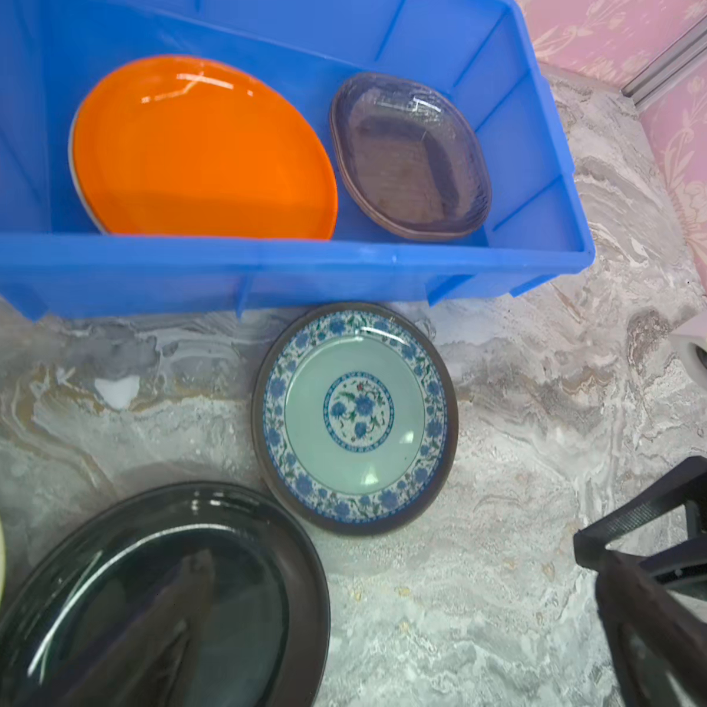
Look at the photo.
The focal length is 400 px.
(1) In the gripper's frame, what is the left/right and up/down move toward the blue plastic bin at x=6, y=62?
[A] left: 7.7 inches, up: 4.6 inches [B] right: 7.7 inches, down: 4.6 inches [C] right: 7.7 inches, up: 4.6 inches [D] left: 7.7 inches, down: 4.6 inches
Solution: [A]
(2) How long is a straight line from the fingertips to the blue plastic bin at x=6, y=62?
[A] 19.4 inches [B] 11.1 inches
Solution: [B]
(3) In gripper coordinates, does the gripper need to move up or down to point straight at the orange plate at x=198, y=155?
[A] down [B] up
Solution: [B]
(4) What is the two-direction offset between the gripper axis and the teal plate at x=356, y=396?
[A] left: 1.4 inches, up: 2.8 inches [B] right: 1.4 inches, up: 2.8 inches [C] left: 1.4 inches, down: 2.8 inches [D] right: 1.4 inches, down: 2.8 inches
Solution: [C]
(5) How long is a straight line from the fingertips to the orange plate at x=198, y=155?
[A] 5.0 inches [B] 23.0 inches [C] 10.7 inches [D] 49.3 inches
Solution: [C]
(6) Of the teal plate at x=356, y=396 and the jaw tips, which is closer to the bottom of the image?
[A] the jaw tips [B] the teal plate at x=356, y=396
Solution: [A]
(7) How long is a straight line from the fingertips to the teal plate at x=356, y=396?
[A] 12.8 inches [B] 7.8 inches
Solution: [B]
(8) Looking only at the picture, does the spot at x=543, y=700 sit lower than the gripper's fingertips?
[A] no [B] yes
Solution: [B]
